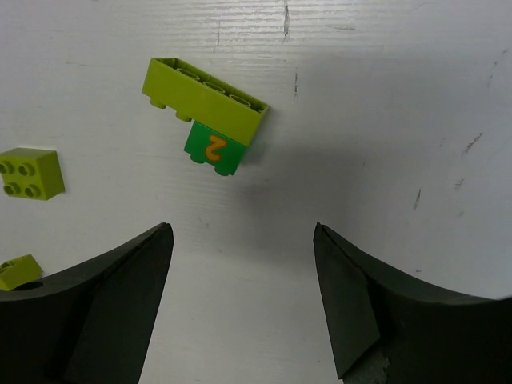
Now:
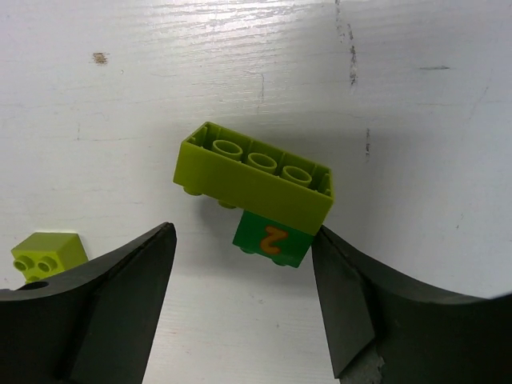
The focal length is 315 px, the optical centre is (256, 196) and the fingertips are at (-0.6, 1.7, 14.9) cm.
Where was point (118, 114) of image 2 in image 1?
[103, 43]
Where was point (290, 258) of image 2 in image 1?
[228, 166]
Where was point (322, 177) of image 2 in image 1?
[258, 107]
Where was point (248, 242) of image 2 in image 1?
[196, 149]
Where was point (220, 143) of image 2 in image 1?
[183, 71]
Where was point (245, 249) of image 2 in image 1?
[193, 157]
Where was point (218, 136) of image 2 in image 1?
[183, 67]
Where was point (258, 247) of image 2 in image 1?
[204, 154]
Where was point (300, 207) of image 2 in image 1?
[236, 119]
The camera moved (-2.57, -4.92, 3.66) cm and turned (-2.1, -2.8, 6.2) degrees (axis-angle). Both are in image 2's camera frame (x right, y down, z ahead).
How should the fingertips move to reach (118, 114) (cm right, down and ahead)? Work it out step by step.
Same point in image 1: (103, 43)
Lens distortion: small
With the camera's turn undone = (103, 43) rotated by (2.1, 2.8, -6.2) degrees = (103, 49)
Parallax in y = 49 − 114 = -65 px
Pixels from centre = 49 − 196 = -147 px
Depth = (focal length × move down − pixels from centre × move ahead) / parallax = (315 × (-4.92) − (-147) × 3.66) / (-65) = (-1549.8 − (-538.02)) / (-65) = -1011.78 / (-65) = 15.6 cm
Right of the camera = (x − centre x) × depth / focal length = (118 − 256) × 15.6 / 315 = -6.8 cm
Down from the camera = (y − centre y) × depth / focal length = (114 − 196) × 15.6 / 315 = -4.1 cm
From the fingertips = (right, down, depth) − fingertips = (-6.8, -4.1, 15.6) − (-0.6, 1.7, 14.9) = (-6.2, -5.8, 0.7) cm
Would closing now pinch that exact spot? no
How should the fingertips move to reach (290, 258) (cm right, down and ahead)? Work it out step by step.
Same point in image 1: (228, 166)
Lens distortion: small
With the camera's turn undone = (228, 166) rotated by (2.1, 2.8, -6.2) degrees = (240, 157)
Parallax in y = 157 − 258 = -101 px
Pixels from centre = 157 − 196 = -39 px
Depth = (focal length × move down − pixels from centre × move ahead) / parallax = (315 × (-4.92) − (-39) × 3.66) / (-101) = (-1549.8 − (-142.74)) / (-101) = -1407.06 / (-101) = 13.9 cm
Right of the camera = (x − centre x) × depth / focal length = (290 − 256) × 13.9 / 315 = 1.5 cm
Down from the camera = (y − centre y) × depth / focal length = (258 − 196) × 13.9 / 315 = 2.7 cm
From the fingertips = (right, down, depth) − fingertips = (1.5, 2.7, 13.9) − (-0.6, 1.7, 14.9) = (2.1, 1.0, -1.0) cm
Would closing now pinch that exact spot? maybe
